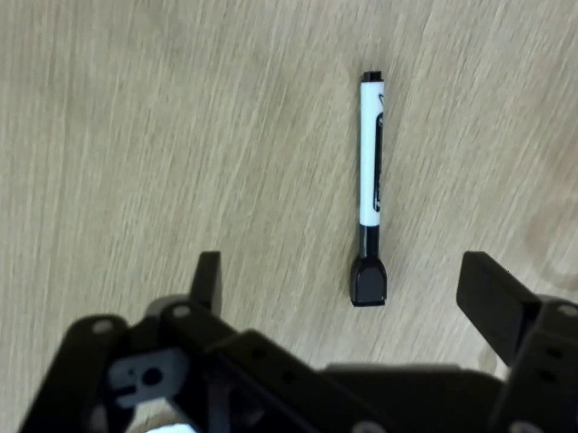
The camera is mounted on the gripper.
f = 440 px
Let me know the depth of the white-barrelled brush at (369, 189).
About 8.7 inches.
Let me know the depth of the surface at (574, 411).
About 3.0 inches.
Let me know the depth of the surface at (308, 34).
About 8.1 inches.
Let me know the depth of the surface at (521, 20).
About 8.5 inches.
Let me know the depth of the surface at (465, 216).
About 9.5 inches.
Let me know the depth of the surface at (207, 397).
About 3.9 inches.
